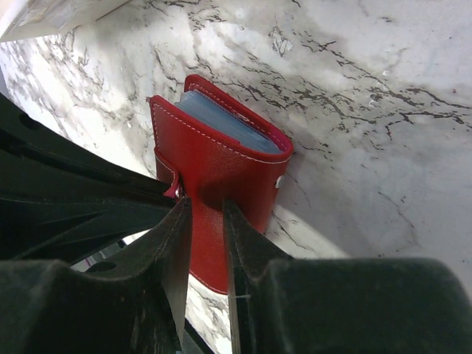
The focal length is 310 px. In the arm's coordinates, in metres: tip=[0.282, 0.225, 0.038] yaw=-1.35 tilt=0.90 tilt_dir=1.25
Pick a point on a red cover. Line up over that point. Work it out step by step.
Red cover: at (204, 163)
Where the gripper would land: (213, 202)
Error right in the picture ≈ -0.003 m
Error up in the picture ≈ 0.021 m
Picture right, in the arm's axes = (cos(yaw), sin(yaw)) = (cos(-1.35), sin(-1.35)) = (0.219, -0.976)
Picture up, in the arm's axes = (-sin(yaw), cos(yaw)) = (0.976, 0.219)
Move = error right · picture right + error up · picture up = -0.003 · (0.219, -0.976) + 0.021 · (0.976, 0.219) = (0.020, 0.008) m
Goal = tip + move = (0.282, 0.225) + (0.020, 0.008) = (0.302, 0.233) m
Length of the move = √(0.020² + 0.008²) = 0.022 m
Lined up before moving (within 0.02 m)? 0.022 ≥ 0.02, so no
